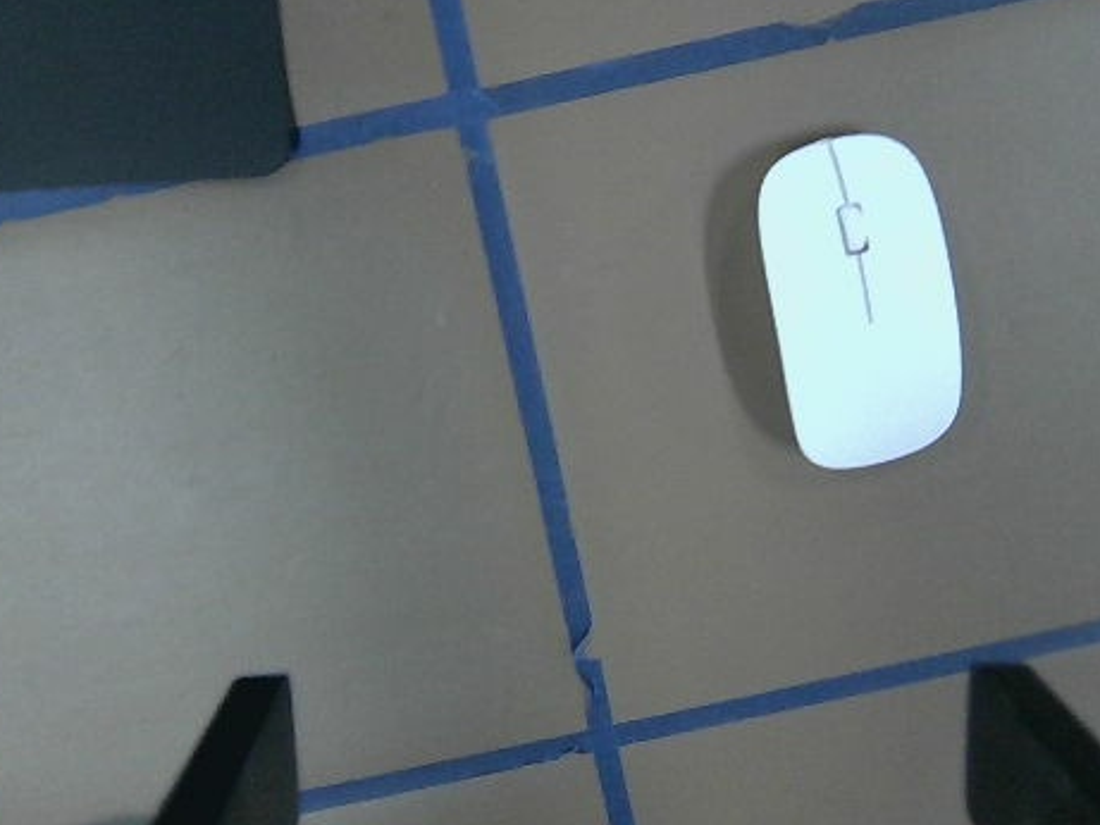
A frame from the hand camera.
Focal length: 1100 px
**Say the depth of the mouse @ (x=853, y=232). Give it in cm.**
34.8 cm

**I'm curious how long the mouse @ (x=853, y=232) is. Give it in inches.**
4.4 in

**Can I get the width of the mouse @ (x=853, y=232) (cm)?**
5.8 cm

